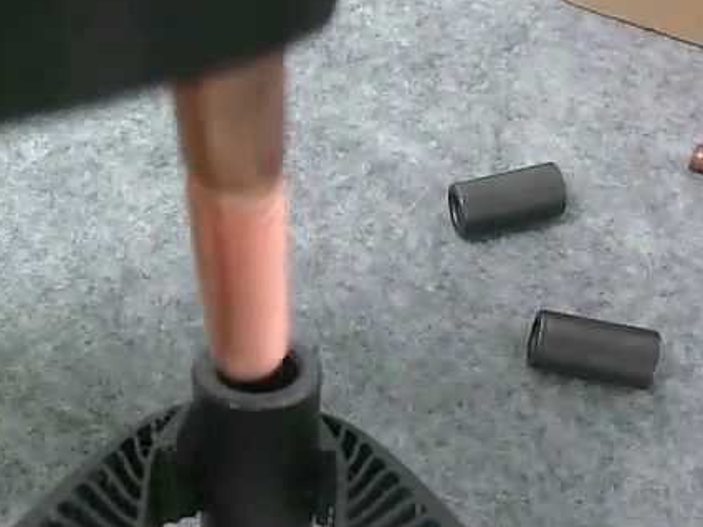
Which lies at the greater depth: pixel [640, 463] or pixel [234, 331]?

pixel [640, 463]

Between pixel [510, 170] and pixel [285, 489], which is at greater depth?

pixel [510, 170]

In terms of distance from the camera, does pixel [665, 503] exceed pixel [227, 351]? Reply YES or NO.

YES

What's the range from the camera to pixel [338, 359] (cm)?

23.3

